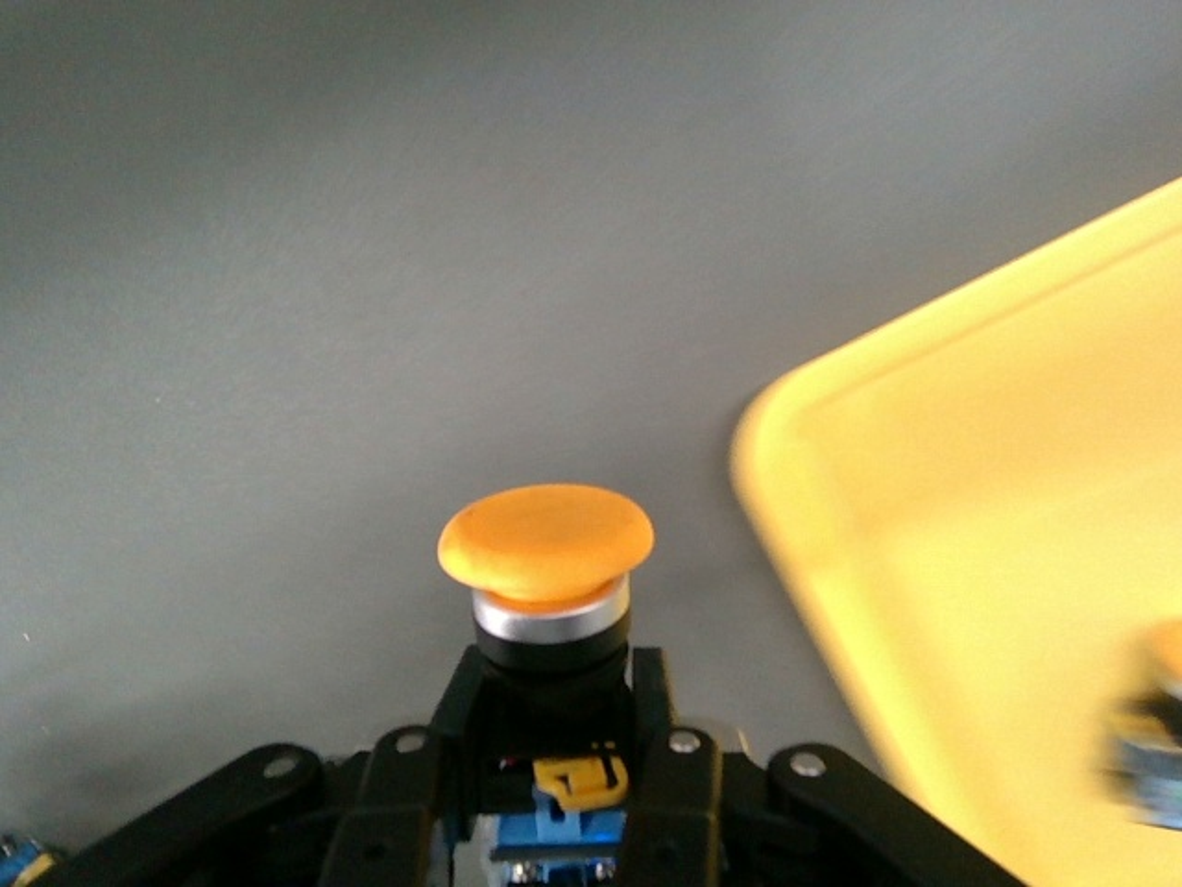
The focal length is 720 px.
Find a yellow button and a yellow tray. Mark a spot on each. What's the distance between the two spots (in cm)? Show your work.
Yellow button: at (547, 544), depth ≈ 12.2 cm
Yellow tray: at (957, 485), depth ≈ 28.1 cm
Offset in the image plane ≈ 15.1 cm
Depth offset = 28.1 - 12.2 = 15.9 cm
Distance = √(offset in the image plane² + depth offset²) = √(15.1² + 15.9²) = 21.9 cm
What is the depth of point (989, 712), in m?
0.309
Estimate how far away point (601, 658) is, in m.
0.125
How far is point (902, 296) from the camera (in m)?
0.264
